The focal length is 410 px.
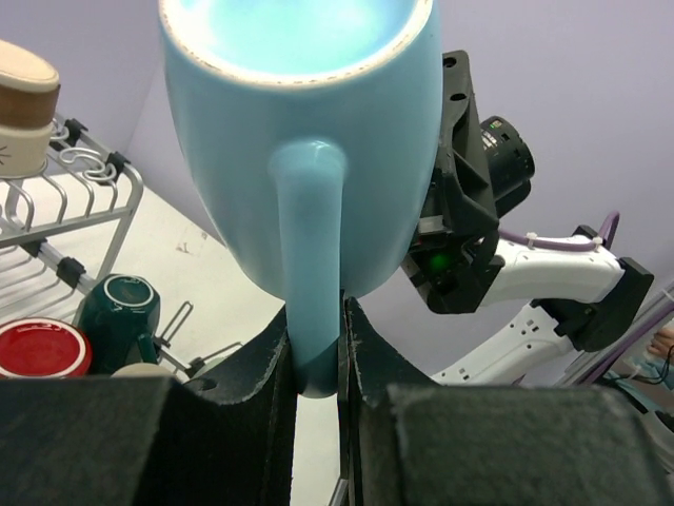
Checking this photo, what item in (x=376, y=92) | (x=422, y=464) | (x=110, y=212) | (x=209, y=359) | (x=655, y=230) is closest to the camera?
(x=422, y=464)

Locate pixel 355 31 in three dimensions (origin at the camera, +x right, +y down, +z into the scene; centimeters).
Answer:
(0.2, -4.5, 8.2)

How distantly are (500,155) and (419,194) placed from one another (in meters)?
0.197

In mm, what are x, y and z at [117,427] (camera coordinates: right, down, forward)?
(-17, 13, 31)

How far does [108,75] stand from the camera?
76.8 cm

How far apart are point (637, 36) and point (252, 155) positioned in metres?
0.808

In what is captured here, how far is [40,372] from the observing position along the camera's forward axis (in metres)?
0.334

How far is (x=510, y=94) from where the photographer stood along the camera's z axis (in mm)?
713

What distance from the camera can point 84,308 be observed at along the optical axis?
398 mm

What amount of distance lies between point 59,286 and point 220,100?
2.011ft

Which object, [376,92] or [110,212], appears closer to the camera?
[376,92]

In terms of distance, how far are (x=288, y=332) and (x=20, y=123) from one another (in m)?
0.333

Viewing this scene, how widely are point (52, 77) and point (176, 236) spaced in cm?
50.9

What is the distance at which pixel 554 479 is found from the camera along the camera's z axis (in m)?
0.030

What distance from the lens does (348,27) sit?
8.3 centimetres

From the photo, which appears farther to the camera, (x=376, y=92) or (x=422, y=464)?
(x=376, y=92)

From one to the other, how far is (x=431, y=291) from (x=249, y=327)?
469 mm

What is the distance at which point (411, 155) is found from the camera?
0.096 meters

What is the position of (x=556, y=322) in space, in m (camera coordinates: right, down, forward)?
(0.255, 0.079, 0.488)

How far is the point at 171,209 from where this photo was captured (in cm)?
87.6

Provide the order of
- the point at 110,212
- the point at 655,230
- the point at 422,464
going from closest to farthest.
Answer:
the point at 422,464 < the point at 110,212 < the point at 655,230

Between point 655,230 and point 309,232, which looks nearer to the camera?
point 309,232

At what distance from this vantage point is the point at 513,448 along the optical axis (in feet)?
0.103
